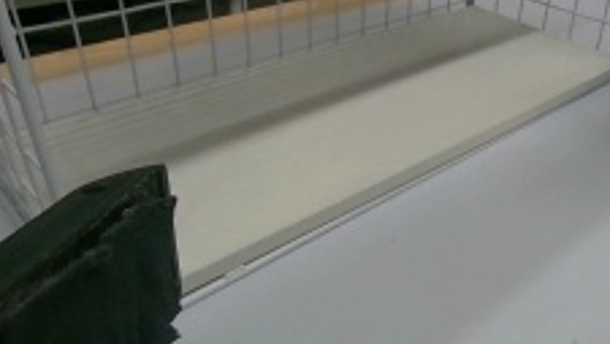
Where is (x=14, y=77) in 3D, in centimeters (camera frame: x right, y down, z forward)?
(-7.7, -2.6, 17.5)

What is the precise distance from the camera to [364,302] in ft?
0.814

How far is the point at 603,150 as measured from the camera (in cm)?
33.9

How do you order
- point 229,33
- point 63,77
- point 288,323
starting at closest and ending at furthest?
1. point 288,323
2. point 63,77
3. point 229,33

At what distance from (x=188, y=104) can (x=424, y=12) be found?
0.800 ft

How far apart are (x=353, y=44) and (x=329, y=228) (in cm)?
20.5

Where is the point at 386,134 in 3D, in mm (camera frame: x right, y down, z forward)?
(47, -22, 336)

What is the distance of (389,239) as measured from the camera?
280mm

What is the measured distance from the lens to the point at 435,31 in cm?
46.6

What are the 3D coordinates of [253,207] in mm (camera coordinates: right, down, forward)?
(-23, 17, 284)

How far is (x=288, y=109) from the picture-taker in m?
0.361

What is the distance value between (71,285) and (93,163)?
10.29 inches

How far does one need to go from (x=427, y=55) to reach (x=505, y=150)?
0.383 feet

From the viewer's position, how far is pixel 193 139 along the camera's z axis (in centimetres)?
33.6

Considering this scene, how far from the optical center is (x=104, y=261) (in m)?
0.075

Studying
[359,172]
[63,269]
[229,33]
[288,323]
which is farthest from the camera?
[229,33]

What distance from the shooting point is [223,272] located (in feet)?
0.850

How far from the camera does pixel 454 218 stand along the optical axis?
29.1 cm

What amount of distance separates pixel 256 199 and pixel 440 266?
93 mm

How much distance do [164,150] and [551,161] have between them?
21.8cm

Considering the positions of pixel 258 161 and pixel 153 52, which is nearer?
pixel 258 161

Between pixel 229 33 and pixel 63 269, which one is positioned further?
pixel 229 33

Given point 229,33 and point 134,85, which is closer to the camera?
point 134,85
